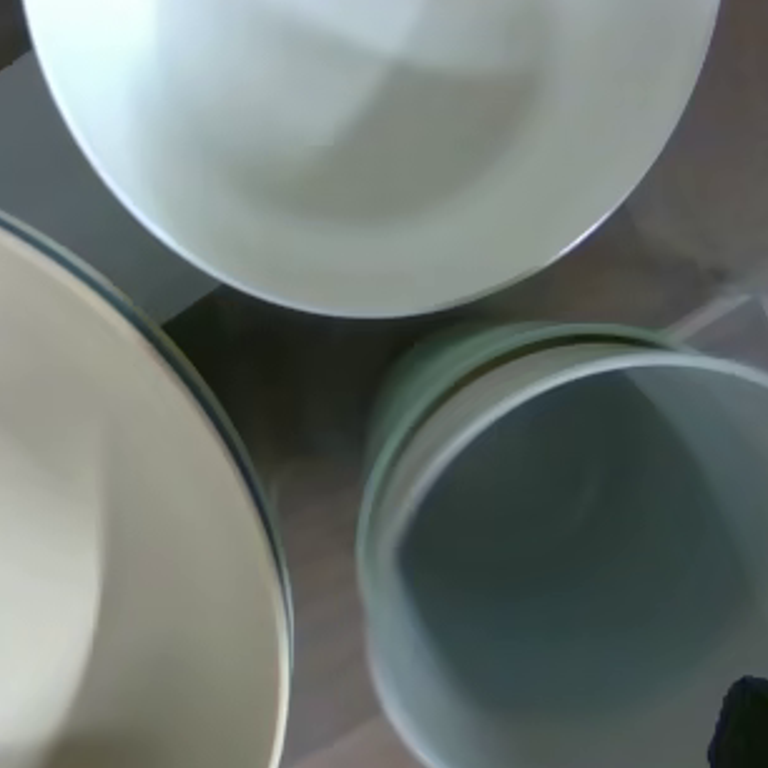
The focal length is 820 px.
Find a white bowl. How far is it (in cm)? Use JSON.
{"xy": [370, 144], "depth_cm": 18.6}
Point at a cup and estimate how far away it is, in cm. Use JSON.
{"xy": [576, 473], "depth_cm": 22.9}
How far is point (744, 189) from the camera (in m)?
0.218
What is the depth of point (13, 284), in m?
0.155
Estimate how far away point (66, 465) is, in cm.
19.8
